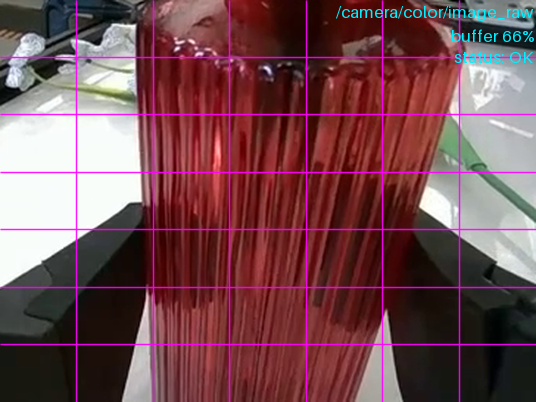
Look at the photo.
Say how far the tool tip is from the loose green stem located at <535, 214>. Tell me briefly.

Approximately 6.3 in.

